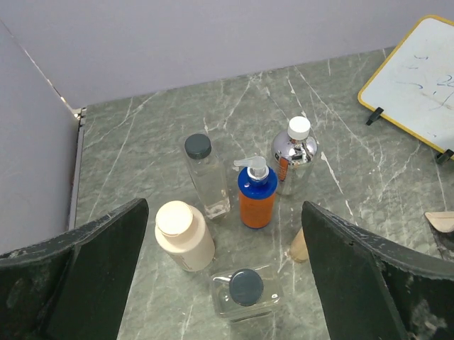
Q: Align with the black cap seen at (197, 144): left or right? Return JSON.
A: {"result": "left"}
Q: Sideways distance, fingertips to the silver-capped bottle seen at (294, 148)? (Unit: cm) Return JSON. Use signs: + is right.
A: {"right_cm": 9.9}
Q: Compute the distance from the fingertips to the cream cylinder seen at (181, 233). (Unit: cm) Return JSON.
A: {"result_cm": 20.5}
Q: Would a 41 cm advance of the TCP along its approach vector fall short of the silver-capped bottle seen at (294, 148)? Return JSON.
A: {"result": false}
Q: how far do the fingers have to go forward to get to the black cap seen at (197, 144)
(Unit: cm) Return JSON.
A: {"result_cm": 18.5}
